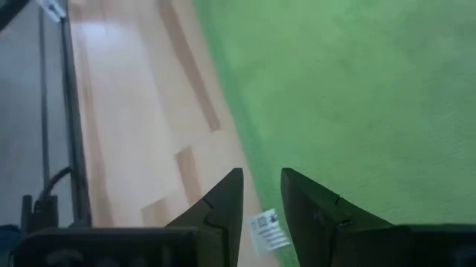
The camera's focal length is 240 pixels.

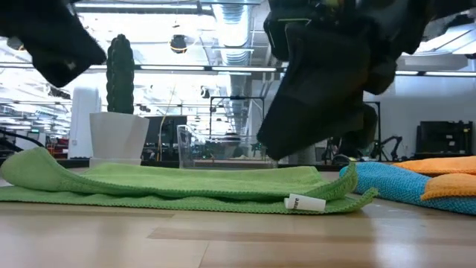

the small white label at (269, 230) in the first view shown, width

2.0 centimeters

